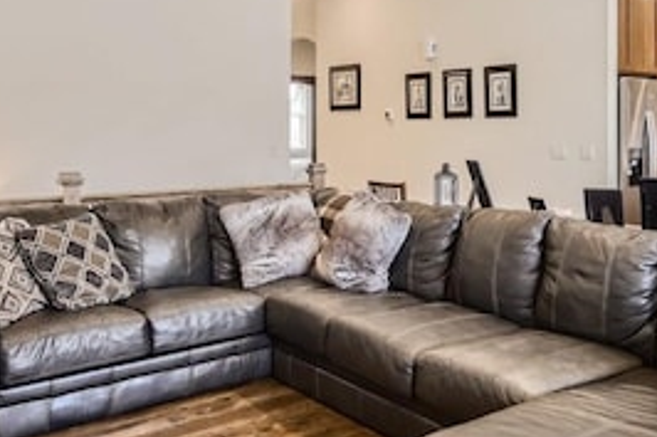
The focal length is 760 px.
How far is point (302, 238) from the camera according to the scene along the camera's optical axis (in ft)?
14.3

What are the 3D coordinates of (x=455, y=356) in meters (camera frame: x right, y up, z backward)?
(0.47, -0.50, -2.82)

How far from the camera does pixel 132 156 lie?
18.7ft

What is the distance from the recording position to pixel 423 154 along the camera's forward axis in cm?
677

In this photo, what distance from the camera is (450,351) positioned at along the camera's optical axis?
2.87 metres

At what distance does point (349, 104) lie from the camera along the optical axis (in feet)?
24.9

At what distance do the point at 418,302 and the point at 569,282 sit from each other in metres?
0.82

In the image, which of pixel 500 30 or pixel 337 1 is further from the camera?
pixel 337 1

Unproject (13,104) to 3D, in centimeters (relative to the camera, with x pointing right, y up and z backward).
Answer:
(-201, 77, -530)

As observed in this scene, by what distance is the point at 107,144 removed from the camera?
5.60m

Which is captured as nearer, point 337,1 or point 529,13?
point 529,13

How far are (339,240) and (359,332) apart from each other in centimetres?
84

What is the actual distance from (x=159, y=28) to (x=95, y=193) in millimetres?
1267

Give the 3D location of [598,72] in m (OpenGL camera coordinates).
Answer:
(1.91, 1.03, -5.11)

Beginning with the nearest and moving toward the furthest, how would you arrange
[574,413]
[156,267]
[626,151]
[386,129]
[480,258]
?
1. [574,413]
2. [480,258]
3. [156,267]
4. [626,151]
5. [386,129]

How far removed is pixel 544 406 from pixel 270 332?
1.97 meters

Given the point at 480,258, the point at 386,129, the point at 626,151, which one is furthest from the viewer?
the point at 386,129

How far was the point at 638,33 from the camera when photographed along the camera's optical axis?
5493mm

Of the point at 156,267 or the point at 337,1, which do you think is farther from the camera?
the point at 337,1

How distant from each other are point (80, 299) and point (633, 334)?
253cm

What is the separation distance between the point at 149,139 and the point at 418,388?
3.47 meters

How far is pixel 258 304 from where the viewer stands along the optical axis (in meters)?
4.02

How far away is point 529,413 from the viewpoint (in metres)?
2.23
